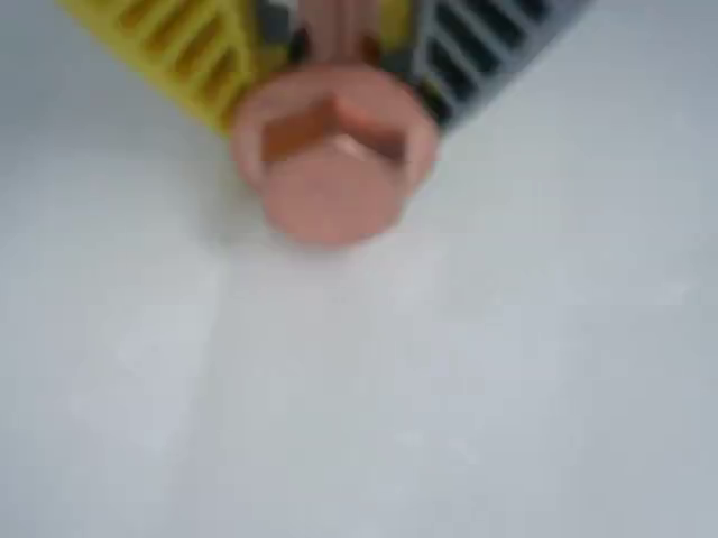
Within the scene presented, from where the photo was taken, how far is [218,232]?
0.123 meters

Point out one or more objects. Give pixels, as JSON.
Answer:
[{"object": "white sheet", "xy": [449, 392]}, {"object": "copper bolt", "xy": [334, 151]}]

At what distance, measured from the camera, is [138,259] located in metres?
0.126

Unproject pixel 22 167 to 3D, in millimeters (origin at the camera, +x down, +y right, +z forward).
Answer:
(-23, -77, 116)

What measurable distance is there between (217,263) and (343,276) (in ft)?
0.104

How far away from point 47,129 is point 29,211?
21mm

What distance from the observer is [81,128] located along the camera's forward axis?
0.113 meters

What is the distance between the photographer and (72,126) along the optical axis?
112 mm

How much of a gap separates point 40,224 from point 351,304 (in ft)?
0.255

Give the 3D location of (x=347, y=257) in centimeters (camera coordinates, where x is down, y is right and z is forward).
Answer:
(-0.3, -0.3, 12.6)

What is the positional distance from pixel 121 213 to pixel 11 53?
3.9 cm

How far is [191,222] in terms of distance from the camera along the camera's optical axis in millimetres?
122

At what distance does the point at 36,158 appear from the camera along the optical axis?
116 mm

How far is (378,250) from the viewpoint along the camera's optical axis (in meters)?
0.125

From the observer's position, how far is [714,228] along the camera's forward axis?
0.399 ft
